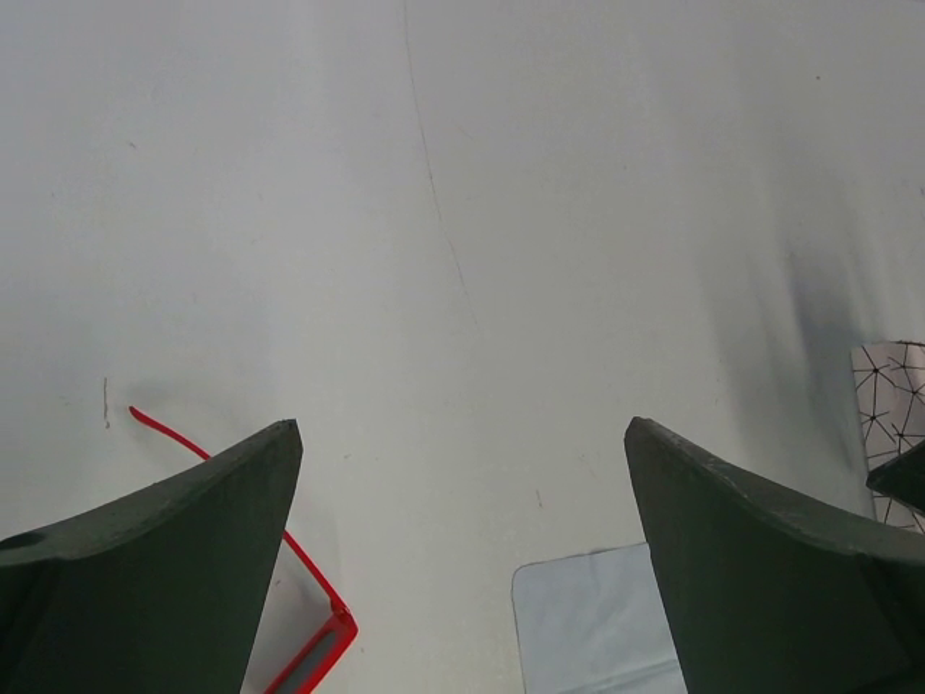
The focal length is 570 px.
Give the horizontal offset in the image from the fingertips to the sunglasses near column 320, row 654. Left by 6.6 centimetres.
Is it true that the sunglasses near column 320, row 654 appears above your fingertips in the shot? No.
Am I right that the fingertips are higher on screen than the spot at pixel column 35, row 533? Yes.
